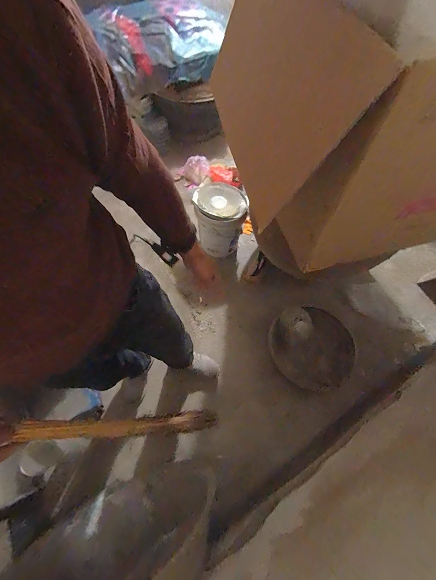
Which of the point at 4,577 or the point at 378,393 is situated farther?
the point at 378,393

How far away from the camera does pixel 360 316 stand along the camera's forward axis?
1.596 metres

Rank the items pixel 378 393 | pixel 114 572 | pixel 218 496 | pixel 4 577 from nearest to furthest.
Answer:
pixel 4 577, pixel 114 572, pixel 218 496, pixel 378 393

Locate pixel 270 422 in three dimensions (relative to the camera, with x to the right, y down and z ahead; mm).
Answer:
(258, 653, 1213)

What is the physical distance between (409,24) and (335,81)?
0.238 meters

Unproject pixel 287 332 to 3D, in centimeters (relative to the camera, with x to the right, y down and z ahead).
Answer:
(40.1, 24.7, 142.5)

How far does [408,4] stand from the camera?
0.316 m

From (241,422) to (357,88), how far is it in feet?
4.329

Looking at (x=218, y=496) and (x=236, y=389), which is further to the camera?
(x=236, y=389)

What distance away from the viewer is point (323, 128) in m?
0.745

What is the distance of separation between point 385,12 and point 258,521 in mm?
1374

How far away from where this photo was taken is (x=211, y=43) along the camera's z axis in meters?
1.620

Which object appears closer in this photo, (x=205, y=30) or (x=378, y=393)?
(x=378, y=393)

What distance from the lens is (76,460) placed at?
1.044 m

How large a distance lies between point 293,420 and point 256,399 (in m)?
0.197

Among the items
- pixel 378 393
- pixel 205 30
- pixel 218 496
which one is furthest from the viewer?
pixel 205 30

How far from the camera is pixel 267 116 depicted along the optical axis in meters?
0.883

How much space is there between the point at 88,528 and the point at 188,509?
0.365m

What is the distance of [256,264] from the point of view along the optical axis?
148.0cm

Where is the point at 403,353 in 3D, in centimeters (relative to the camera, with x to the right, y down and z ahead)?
(109.3, 37.4, 145.0)

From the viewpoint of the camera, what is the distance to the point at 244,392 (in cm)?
130.2

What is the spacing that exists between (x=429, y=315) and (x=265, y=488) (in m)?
1.385

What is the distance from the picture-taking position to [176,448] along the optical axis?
46.17 inches
